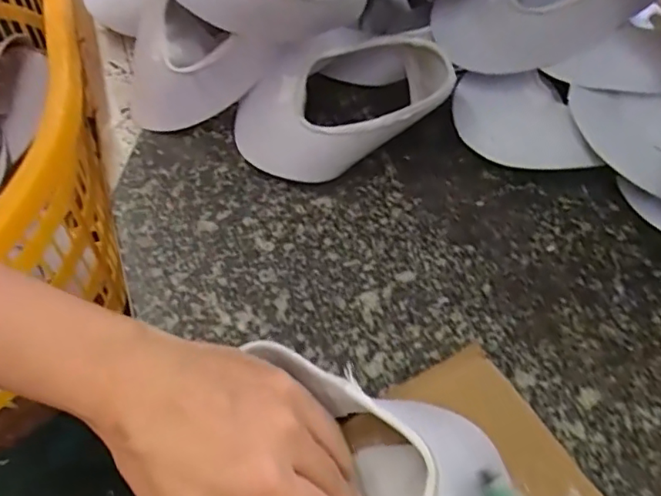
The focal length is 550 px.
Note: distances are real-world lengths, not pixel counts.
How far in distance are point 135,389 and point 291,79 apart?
26.9 centimetres

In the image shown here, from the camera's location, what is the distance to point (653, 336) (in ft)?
1.100

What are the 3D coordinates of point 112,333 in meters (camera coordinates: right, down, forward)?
(-0.091, 0.036, 0.230)

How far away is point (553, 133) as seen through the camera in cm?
39.7

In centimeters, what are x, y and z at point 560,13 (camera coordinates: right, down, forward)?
(15.3, -15.6, 36.6)

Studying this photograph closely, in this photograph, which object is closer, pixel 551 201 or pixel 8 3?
pixel 551 201

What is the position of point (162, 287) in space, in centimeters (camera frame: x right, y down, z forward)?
(-10.9, 2.6, 36.0)

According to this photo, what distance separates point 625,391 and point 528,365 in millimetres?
55

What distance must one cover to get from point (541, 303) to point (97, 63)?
0.443m

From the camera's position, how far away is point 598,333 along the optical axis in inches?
13.26

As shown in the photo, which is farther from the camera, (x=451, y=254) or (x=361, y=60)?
(x=361, y=60)

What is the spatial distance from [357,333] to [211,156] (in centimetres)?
18.4

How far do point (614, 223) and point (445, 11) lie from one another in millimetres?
203

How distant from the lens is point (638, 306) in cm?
34.7

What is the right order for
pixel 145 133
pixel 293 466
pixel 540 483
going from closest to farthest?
pixel 293 466 < pixel 540 483 < pixel 145 133

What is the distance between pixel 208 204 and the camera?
1.303ft

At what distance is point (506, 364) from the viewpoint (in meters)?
0.327

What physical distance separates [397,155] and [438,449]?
0.228m

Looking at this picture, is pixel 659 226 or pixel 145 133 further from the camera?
pixel 145 133

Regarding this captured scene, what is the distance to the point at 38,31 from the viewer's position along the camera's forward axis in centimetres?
71.2

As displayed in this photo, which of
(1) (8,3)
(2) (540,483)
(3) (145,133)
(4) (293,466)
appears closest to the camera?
(4) (293,466)

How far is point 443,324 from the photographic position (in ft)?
1.123

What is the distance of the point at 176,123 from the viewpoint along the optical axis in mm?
437
